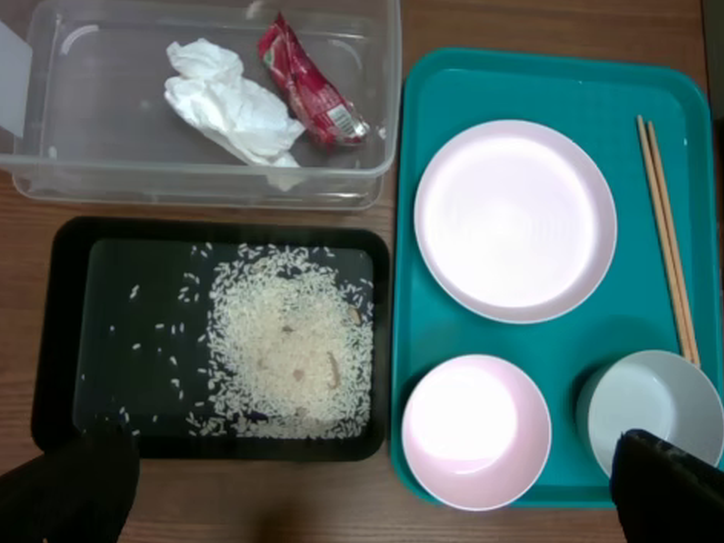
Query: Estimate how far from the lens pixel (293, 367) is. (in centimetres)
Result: Pixel (293, 367) sits about 42.2 cm away.
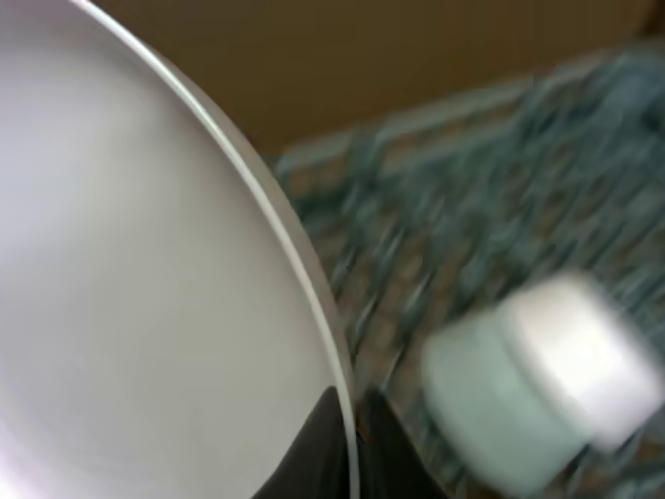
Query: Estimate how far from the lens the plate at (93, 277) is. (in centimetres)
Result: The plate at (93, 277) sits about 12.5 cm away.
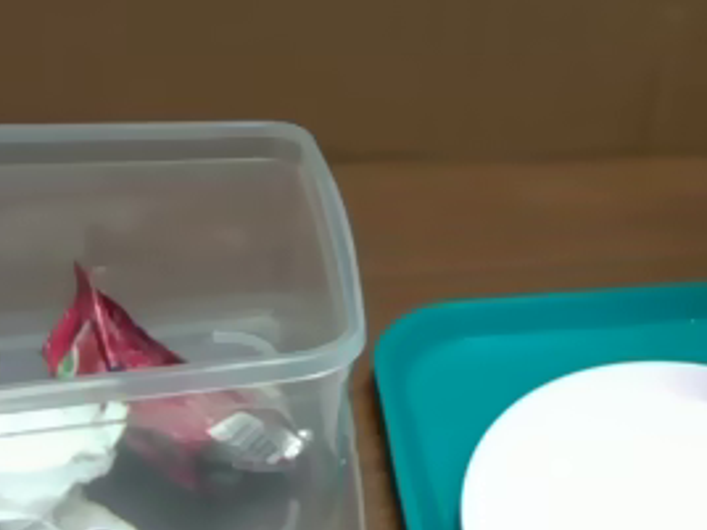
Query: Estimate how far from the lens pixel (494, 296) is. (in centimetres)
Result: Pixel (494, 296) sits about 46.8 cm away.
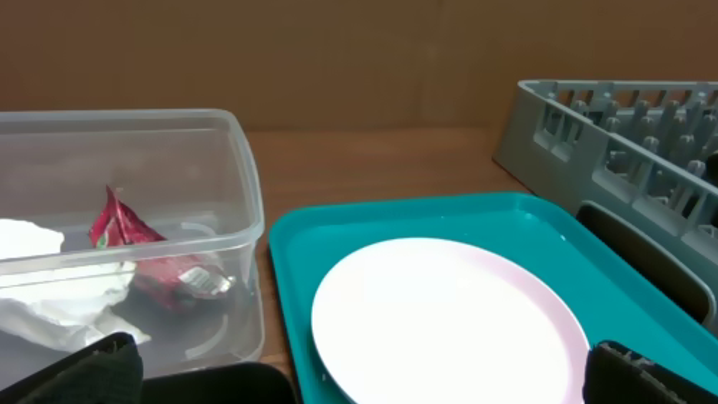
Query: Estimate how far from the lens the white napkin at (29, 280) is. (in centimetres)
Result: The white napkin at (29, 280) sits about 21.4 cm away.
